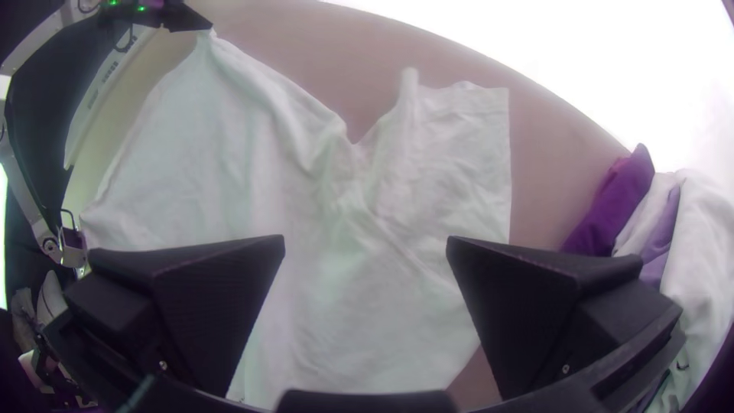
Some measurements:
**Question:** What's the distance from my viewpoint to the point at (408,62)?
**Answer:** 28.4 centimeters

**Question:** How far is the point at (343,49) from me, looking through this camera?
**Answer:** 30.2 centimeters

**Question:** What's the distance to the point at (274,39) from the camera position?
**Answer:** 32.9 centimeters

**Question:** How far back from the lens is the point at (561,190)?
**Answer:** 21.7 centimeters

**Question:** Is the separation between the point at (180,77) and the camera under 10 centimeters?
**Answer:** No

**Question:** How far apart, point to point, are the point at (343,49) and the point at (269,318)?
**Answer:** 31.6 centimeters

